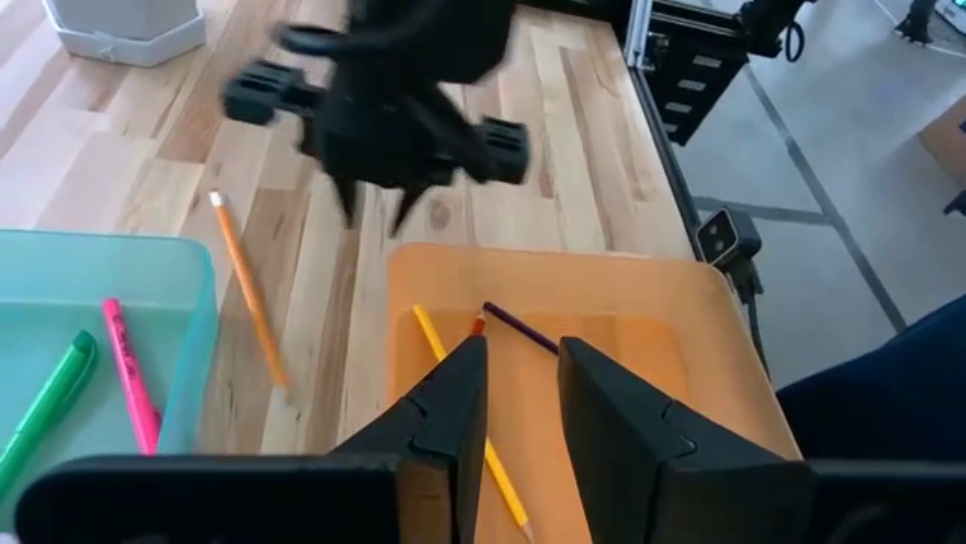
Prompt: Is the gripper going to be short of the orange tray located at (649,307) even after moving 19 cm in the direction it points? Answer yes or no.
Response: yes

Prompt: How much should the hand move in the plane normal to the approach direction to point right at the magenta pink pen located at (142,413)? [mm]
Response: left: 209 mm; down: 115 mm

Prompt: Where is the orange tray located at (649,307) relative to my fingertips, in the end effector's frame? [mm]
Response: right: 125 mm; down: 108 mm; forward: 278 mm

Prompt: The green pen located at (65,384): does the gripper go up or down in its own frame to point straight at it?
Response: down

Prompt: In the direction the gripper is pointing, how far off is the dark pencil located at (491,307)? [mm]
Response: approx. 248 mm

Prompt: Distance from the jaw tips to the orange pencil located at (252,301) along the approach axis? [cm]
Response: approx. 21.7 cm

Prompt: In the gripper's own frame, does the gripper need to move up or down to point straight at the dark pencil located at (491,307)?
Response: down

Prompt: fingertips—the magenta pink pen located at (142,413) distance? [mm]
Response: approx. 276 mm

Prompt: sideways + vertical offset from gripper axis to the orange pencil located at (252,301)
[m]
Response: left: 0.174 m; down: 0.077 m

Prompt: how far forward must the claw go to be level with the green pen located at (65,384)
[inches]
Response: approx. 5.7 in

